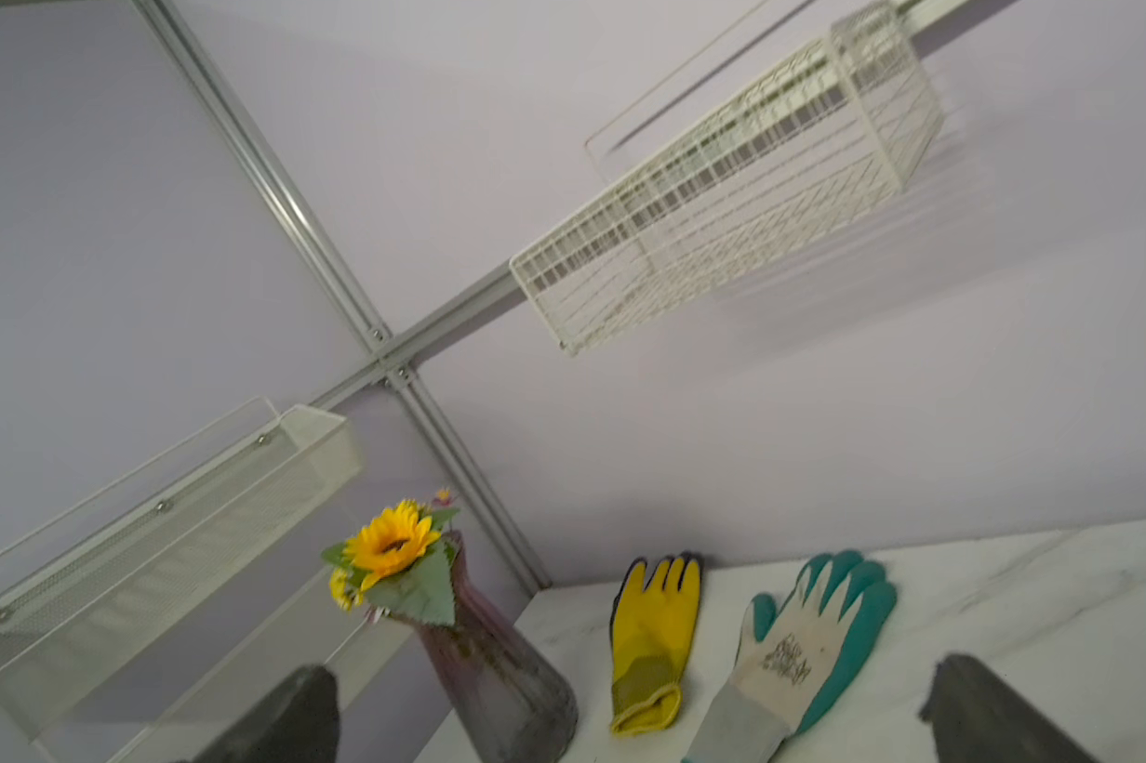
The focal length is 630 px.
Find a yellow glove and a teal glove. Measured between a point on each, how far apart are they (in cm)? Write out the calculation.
Yellow glove: pixel (648, 641), depth ≈ 62.2 cm
Teal glove: pixel (794, 663), depth ≈ 51.0 cm
Offset across the image ≈ 12.0 cm
Depth offset = 62.2 - 51.0 = 11.2 cm
Distance = sqrt(offset across the image^2 + depth offset^2) = sqrt(12.0^2 + 11.2^2) = 16.4 cm
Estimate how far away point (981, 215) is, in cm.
44.8
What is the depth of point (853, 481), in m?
0.602
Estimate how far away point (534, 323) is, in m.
0.734
